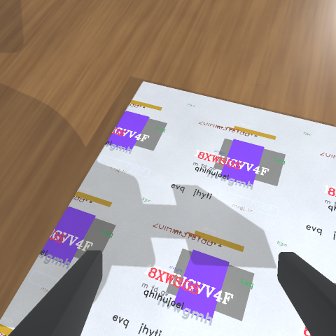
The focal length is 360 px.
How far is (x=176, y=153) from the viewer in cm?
21.2

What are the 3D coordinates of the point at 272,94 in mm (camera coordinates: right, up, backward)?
(78, 55, -265)

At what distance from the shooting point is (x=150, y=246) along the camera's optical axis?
0.595 ft

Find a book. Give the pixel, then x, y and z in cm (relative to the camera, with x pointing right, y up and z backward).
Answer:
[204,218], at (1.9, -2.7, -18.8)

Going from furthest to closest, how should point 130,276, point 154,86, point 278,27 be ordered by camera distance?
point 278,27
point 154,86
point 130,276

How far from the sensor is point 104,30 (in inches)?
12.55

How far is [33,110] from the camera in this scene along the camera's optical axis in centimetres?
27.0

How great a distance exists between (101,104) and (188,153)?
0.305 feet

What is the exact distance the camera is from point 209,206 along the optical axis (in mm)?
192

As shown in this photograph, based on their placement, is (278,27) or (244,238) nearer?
(244,238)

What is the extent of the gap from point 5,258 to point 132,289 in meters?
0.085

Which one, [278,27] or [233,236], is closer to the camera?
[233,236]

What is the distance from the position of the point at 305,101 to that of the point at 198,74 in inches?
3.25

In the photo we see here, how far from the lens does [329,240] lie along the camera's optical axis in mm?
177

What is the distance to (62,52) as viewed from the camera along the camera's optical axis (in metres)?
0.305

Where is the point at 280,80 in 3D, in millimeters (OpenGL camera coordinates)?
(86, 66, -272)

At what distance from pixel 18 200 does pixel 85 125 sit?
0.228 feet

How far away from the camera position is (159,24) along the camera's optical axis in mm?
319
